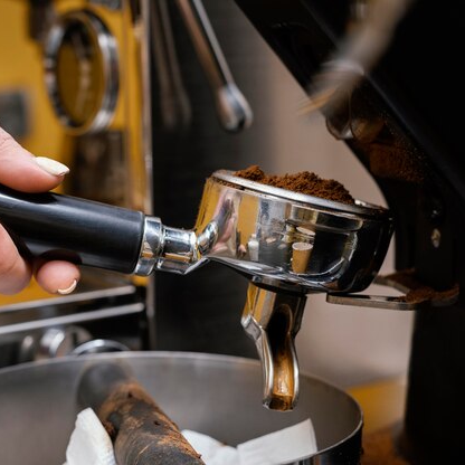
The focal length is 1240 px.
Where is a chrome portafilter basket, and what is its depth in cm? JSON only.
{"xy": [276, 259], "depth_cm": 51.0}
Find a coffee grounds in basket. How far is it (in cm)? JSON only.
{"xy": [301, 183], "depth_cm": 51.4}
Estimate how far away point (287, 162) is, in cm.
72.4
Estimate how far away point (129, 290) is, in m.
0.763
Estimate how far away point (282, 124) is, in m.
0.726
